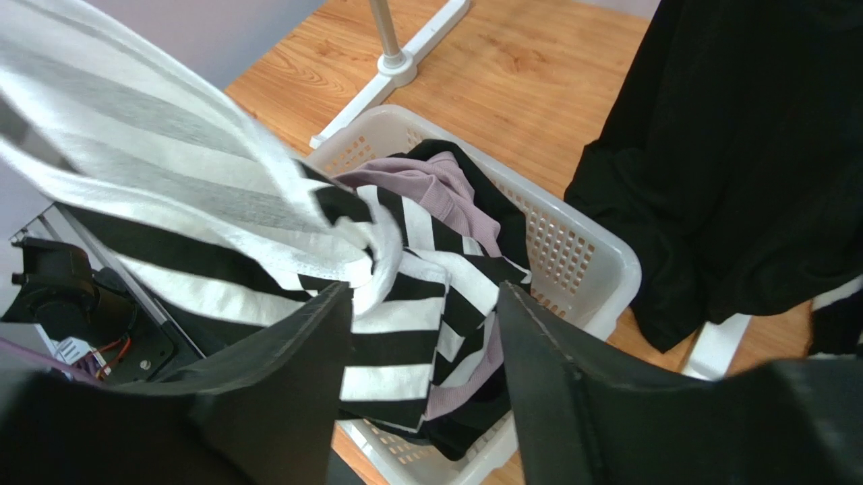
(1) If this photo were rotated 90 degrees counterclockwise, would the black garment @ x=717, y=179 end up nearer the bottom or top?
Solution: Top
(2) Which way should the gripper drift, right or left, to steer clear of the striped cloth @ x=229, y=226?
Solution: Right
